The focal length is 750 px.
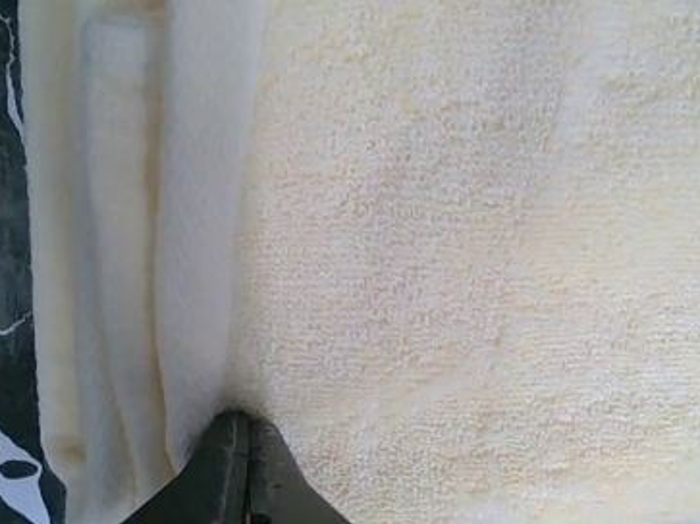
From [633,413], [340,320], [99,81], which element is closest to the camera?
[99,81]

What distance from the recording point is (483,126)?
0.442 feet

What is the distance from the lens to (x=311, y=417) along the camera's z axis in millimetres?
144

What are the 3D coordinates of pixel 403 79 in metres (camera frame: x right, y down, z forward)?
(0.008, -0.029, 0.129)

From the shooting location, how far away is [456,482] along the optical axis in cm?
15.8

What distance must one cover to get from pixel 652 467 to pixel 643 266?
0.049 metres

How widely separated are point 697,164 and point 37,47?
0.118 meters

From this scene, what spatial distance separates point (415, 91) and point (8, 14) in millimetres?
66

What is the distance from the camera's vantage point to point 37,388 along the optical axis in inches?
5.36

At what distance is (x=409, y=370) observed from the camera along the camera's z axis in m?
0.146

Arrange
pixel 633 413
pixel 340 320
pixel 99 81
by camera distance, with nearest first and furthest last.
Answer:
pixel 99 81, pixel 340 320, pixel 633 413

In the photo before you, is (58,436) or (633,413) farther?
(633,413)

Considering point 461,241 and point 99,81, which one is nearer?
point 99,81

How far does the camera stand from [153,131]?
0.393 feet

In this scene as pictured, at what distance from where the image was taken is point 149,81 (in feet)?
0.386

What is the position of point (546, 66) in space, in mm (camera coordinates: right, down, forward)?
(32, -32, 134)

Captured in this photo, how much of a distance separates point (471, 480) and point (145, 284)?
0.264 feet

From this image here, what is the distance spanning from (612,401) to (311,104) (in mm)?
89

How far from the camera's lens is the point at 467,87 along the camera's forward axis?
13.2cm

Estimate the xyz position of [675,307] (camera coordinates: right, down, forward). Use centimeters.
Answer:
(6.5, 1.0, 15.9)

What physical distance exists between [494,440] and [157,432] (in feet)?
0.227

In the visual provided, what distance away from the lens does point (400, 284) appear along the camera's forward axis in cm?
14.0
